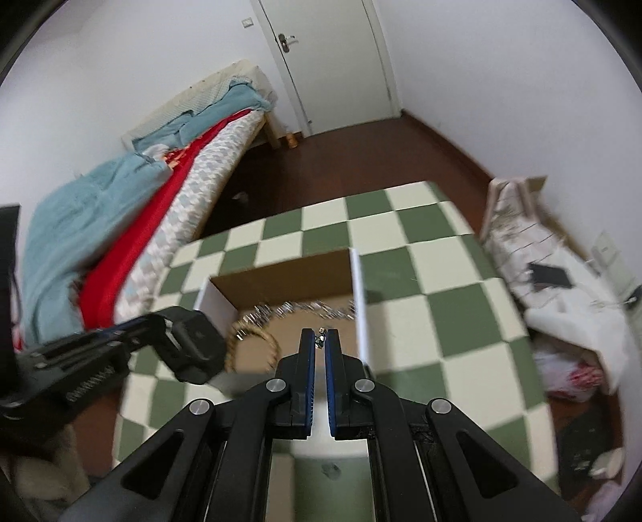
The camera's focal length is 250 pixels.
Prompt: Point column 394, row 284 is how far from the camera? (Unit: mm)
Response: 278 mm

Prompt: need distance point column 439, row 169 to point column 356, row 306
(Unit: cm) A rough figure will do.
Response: 131 cm

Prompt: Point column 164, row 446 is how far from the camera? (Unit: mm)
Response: 46 mm

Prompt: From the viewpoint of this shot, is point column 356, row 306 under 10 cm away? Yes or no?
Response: no

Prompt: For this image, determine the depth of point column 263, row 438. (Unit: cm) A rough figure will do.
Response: 5 cm

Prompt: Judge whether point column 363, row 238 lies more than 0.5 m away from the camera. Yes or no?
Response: no

